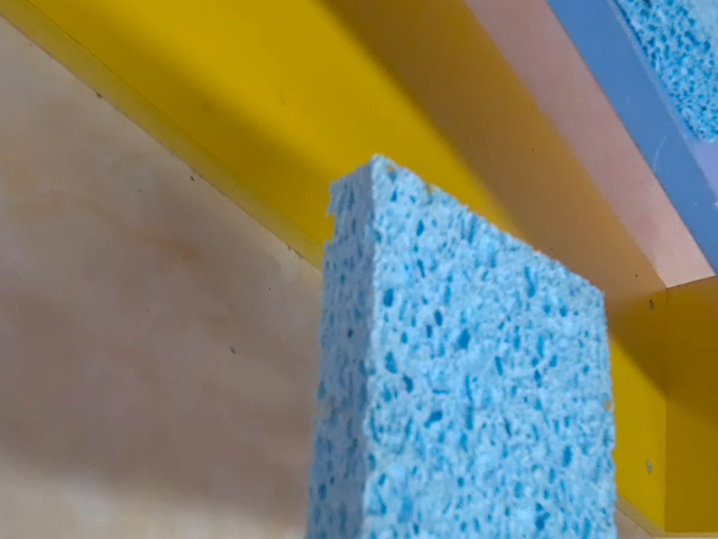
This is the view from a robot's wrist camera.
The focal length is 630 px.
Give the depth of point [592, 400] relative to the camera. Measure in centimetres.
13.6 cm
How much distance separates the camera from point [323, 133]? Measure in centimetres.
27.8 cm
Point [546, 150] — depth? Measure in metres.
0.431 m
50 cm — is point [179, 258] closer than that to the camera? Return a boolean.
True
